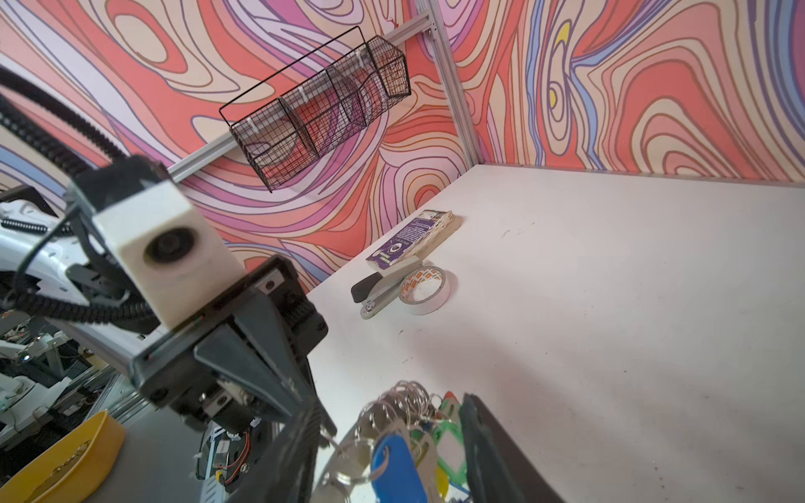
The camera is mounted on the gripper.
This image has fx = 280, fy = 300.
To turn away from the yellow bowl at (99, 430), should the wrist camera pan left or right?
right
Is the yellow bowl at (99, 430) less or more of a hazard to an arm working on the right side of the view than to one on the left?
less
